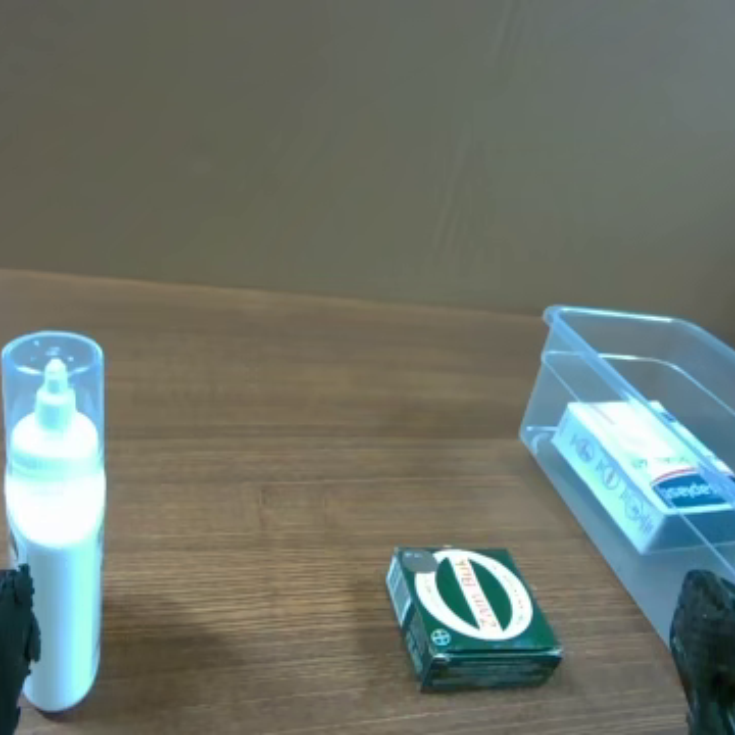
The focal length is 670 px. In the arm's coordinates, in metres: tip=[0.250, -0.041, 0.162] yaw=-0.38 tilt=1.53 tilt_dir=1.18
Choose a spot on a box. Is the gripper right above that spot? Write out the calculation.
Box: pixel (648, 474)
Spot straight below the gripper: below the picture
Gap right in the picture: about 0.181 m
Gap up in the picture: about 0.216 m
Picture right, in the arm's axes = (cos(yaw), sin(yaw)) = (cos(-0.38), sin(-0.38)) = (0.929, -0.371)
Picture up, in the arm's axes = (-sin(yaw), cos(yaw)) = (0.371, 0.929)
Move = gap right * picture right + gap up * picture up = 0.181 * (0.929, -0.371) + 0.216 * (0.371, 0.929) = (0.248, 0.134) m
Target = tip + move = (0.250, -0.041) + (0.248, 0.134) = (0.498, 0.093) m
Length of the move = sqrt(0.248^2 + 0.134^2) = 0.282 m
Lined up (within 0.02 m)? 0.282 >= 0.02, so no
